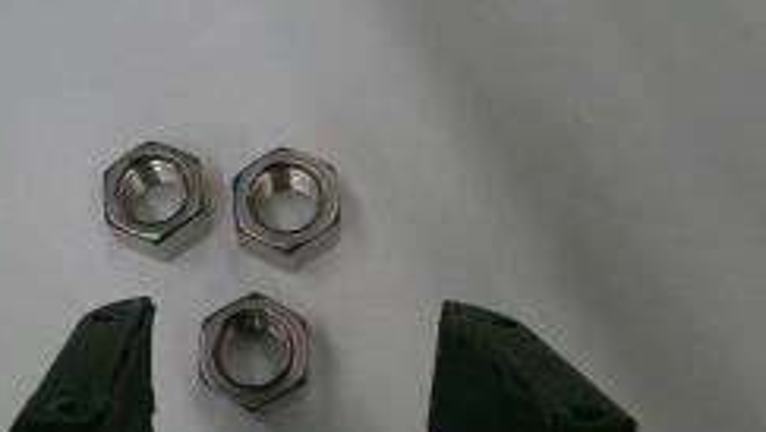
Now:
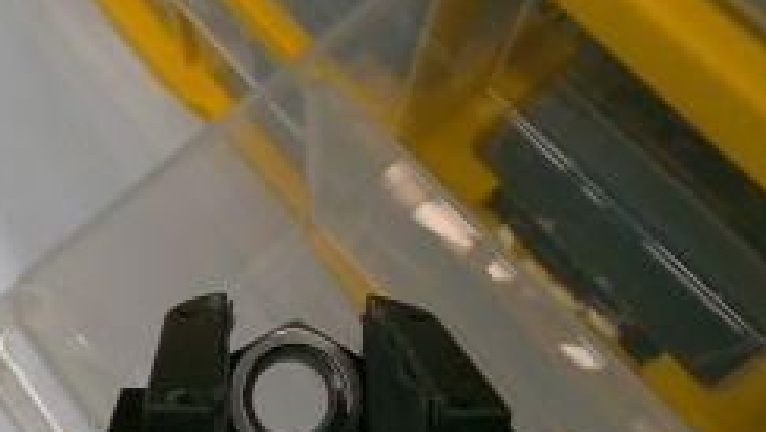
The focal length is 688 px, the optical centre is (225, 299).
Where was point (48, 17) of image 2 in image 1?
out of view
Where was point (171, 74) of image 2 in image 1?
out of view
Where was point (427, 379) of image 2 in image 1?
on the gripper
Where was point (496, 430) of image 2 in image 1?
on the gripper
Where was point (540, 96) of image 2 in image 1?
out of view
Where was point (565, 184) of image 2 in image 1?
out of view
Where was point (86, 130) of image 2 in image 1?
out of view
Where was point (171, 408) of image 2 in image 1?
on the gripper
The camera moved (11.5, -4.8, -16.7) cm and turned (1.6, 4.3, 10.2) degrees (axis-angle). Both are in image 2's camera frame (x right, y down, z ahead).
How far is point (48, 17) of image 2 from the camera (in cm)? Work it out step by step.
In image 1: out of view, so can't triangulate
Depth by eye ≈ 36.7 cm
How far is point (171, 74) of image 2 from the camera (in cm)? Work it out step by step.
In image 1: out of view, so can't triangulate
Depth by eye ≈ 32.4 cm
